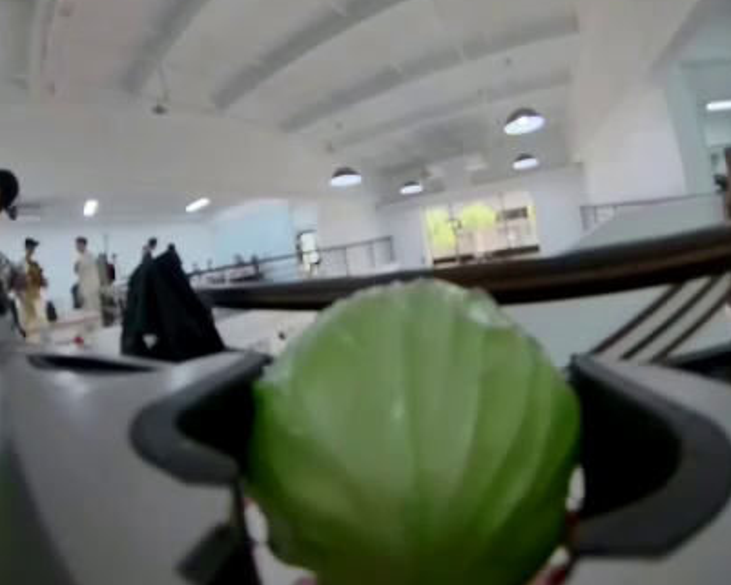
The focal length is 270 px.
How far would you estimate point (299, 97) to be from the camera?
4622 millimetres

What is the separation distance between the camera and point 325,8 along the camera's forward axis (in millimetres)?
2442

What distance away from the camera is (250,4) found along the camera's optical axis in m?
2.155

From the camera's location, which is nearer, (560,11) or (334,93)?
(560,11)

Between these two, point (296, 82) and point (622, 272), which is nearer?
point (622, 272)

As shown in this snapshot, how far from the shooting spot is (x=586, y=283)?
14.91 inches

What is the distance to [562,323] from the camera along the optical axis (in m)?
1.714

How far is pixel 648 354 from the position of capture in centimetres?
144.3

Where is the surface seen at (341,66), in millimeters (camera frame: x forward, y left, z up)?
(3779, 555, 3858)

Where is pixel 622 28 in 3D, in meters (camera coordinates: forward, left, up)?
(1.326, -2.881, 2.866)

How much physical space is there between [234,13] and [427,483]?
4.433 m

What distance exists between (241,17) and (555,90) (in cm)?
622.9

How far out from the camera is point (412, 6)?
239.6 cm

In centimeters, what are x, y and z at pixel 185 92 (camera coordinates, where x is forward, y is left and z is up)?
(366.3, 335.5, 326.6)

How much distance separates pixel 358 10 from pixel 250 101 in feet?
9.497

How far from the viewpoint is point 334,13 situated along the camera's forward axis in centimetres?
256.7

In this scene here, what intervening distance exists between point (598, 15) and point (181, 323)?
16.792 feet

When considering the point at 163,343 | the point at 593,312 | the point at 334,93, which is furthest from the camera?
the point at 334,93

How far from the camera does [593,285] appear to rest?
1.226 feet

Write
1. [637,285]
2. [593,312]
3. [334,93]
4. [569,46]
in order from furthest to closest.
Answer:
[334,93] > [569,46] > [593,312] > [637,285]

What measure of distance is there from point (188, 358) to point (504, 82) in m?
6.611

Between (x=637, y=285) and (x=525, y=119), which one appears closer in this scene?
(x=637, y=285)

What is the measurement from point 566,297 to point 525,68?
5.983 metres
